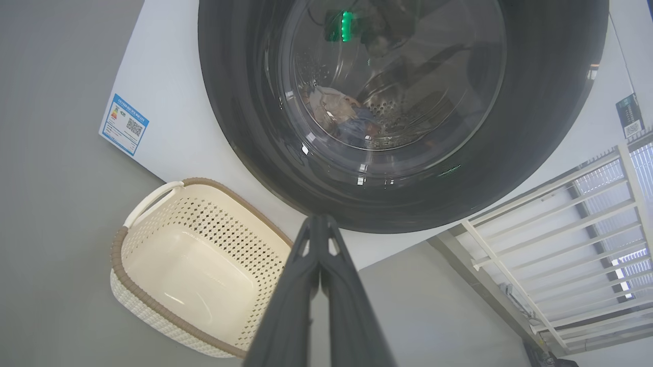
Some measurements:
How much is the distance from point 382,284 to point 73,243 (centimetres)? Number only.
82.3

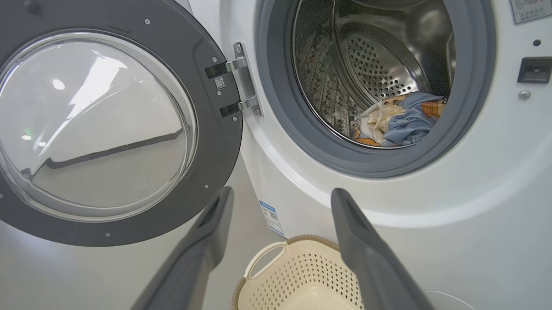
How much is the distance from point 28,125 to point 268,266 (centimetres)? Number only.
44.1

